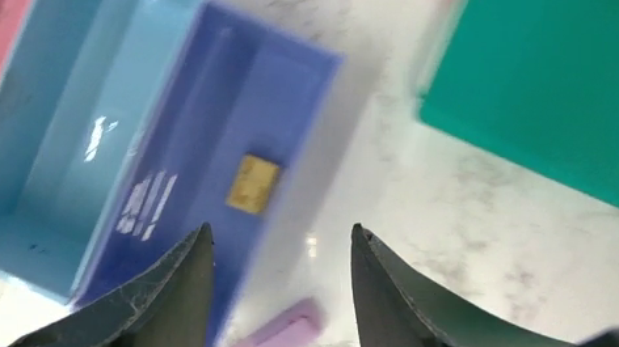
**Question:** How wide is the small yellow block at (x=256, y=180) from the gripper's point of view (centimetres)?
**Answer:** 2.3cm.

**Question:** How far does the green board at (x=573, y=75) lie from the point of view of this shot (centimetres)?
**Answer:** 28.4cm.

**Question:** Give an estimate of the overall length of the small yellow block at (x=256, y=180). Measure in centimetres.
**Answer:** 3.2cm.

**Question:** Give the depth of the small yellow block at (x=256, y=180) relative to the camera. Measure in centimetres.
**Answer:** 30.6cm.

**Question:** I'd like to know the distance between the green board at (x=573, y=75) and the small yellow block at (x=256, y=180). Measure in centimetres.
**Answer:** 18.9cm.

